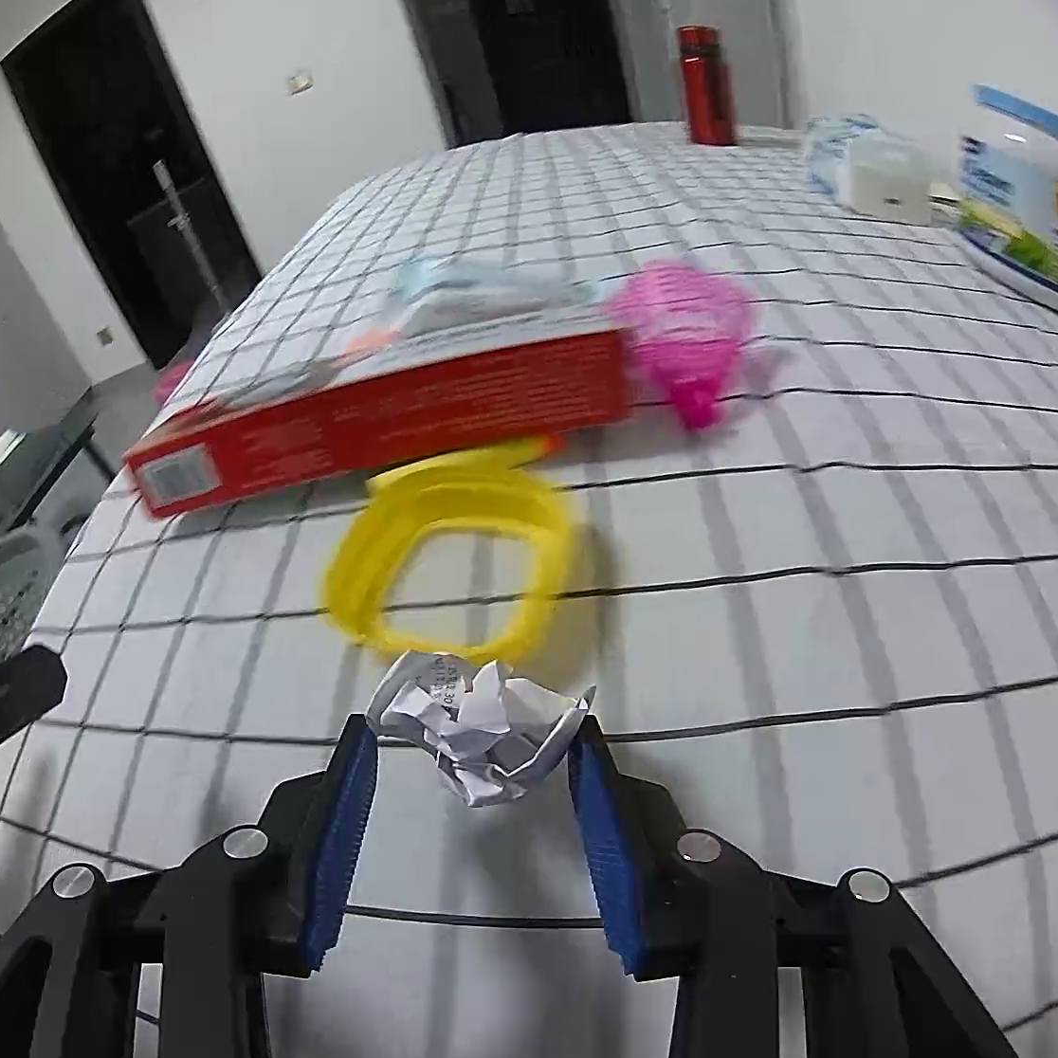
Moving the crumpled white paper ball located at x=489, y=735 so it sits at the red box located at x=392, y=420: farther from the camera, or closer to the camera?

farther

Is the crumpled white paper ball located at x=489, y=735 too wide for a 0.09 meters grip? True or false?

false

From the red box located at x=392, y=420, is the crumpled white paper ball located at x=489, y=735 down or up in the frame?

down

